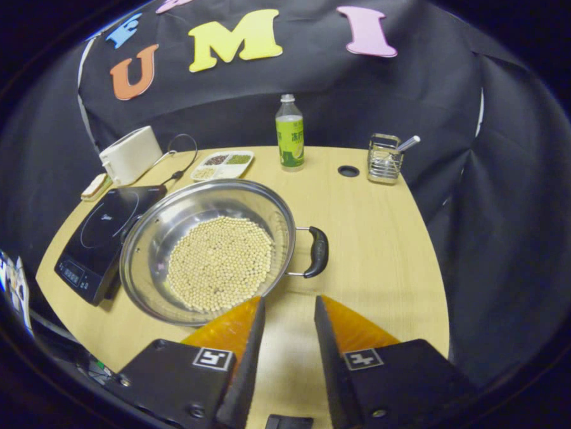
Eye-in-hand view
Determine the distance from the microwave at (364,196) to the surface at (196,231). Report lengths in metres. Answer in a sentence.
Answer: I don't see a microwave.
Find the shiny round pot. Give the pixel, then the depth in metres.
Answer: (210,247), 0.317 m
